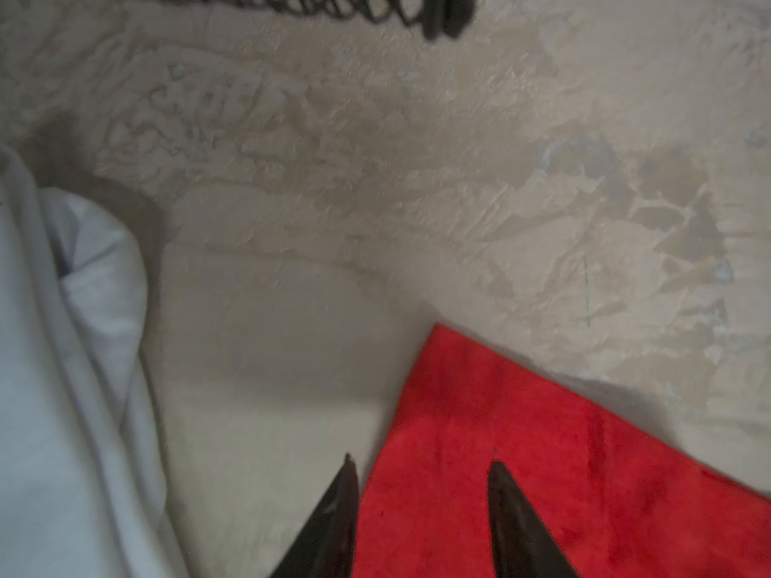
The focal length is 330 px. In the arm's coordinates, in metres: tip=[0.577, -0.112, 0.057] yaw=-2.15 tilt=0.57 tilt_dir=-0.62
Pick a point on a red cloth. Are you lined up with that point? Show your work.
Red cloth: pixel (653, 524)
Going straight down, the gripper lands at: (416, 439)
Gap right in the picture ≈ 0.089 m
Gap up in the picture ≈ -0.029 m
Picture right, in the arm's axes = (cos(yaw), sin(yaw)) = (cos(-2.15), sin(-2.15)) = (-0.547, -0.837)
Picture up, in the arm's axes = (-sin(yaw), cos(yaw)) = (0.837, -0.547)
Move = gap right × picture right + gap up × picture up = 0.089 × (-0.547, -0.837) + (-0.029) × (0.837, -0.547) = (-0.073, -0.059) m
Target = tip + move = (0.577, -0.112) + (-0.073, -0.059) = (0.504, -0.171) m
Distance to move = √((-0.073)² + (-0.059)²) = 0.094 m
Lined up (within 0.02 m)? 0.094 ≥ 0.02, so no
